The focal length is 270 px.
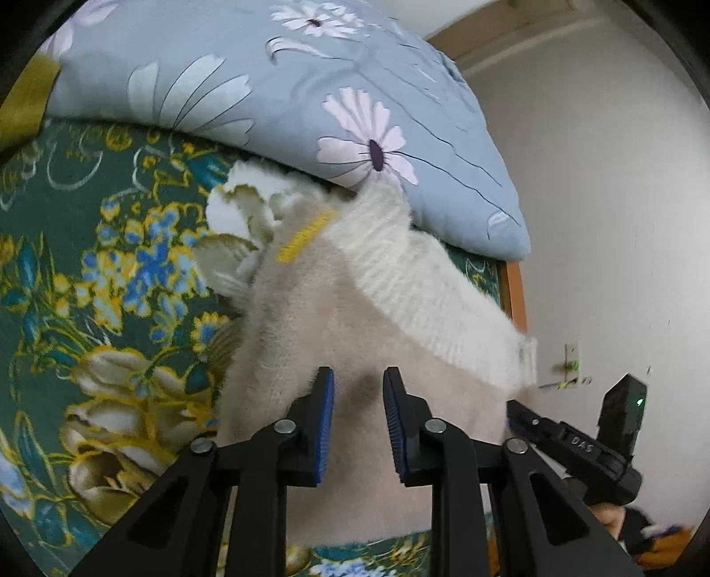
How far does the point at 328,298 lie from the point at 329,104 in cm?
20.1

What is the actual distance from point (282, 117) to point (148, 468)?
27.6cm

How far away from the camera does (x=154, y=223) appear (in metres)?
0.144

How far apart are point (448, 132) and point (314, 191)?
0.267 metres

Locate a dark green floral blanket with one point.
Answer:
(89, 266)

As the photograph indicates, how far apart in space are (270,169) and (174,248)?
109mm

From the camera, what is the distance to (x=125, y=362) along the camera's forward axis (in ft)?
0.394

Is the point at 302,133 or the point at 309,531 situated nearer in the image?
the point at 309,531

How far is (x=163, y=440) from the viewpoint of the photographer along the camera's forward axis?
0.125 m

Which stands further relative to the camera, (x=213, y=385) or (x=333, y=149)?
(x=333, y=149)

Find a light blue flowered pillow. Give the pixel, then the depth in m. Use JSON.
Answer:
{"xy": [284, 89], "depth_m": 0.178}

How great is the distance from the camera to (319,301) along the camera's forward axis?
4.80 inches

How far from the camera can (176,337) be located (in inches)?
5.74

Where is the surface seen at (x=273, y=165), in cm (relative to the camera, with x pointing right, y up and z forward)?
(-7.1, 11.9, 21.2)

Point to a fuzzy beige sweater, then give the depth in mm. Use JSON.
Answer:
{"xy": [337, 337], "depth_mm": 124}

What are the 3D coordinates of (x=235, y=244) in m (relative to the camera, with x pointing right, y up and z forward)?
(-0.085, 0.040, 0.182)

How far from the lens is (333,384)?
108 mm

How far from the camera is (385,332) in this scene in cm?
14.1

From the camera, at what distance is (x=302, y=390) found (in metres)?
0.106

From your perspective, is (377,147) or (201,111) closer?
(201,111)
